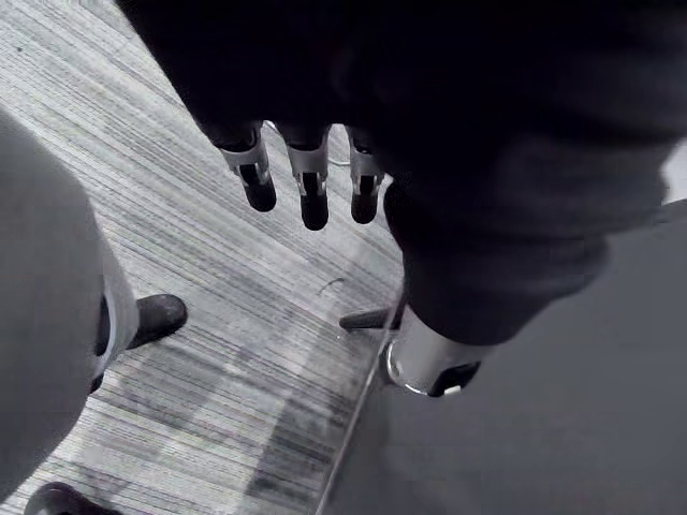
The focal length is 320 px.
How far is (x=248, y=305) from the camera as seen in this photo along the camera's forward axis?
59.8 centimetres

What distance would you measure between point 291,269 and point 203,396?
0.27m

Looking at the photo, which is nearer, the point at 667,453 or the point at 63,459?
the point at 667,453

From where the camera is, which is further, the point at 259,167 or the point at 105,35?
the point at 105,35

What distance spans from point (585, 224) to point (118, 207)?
2.096ft

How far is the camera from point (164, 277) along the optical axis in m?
0.55

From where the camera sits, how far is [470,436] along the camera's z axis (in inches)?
10.92

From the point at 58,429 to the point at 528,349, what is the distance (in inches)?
12.91

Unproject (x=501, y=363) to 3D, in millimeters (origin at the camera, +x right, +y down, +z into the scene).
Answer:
(131, 84, 287)

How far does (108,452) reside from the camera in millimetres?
477

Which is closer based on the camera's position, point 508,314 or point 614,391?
point 508,314

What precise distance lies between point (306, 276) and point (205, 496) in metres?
0.40

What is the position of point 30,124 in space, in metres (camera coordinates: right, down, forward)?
(-0.496, -0.221, 0.493)

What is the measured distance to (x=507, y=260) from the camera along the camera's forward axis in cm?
8.0

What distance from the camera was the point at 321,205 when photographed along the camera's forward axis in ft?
0.63

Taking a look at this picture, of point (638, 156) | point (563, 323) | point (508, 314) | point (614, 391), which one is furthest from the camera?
point (563, 323)

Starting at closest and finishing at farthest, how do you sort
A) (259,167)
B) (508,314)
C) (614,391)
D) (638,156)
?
(638,156)
(508,314)
(259,167)
(614,391)

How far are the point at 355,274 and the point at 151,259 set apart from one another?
0.38 meters

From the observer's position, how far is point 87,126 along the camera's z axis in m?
0.53

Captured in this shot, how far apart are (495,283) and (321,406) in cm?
60.9

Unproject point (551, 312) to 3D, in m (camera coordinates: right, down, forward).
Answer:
(0.165, 0.037, 0.272)

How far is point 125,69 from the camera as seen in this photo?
563 millimetres

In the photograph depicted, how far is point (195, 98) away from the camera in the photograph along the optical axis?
86mm
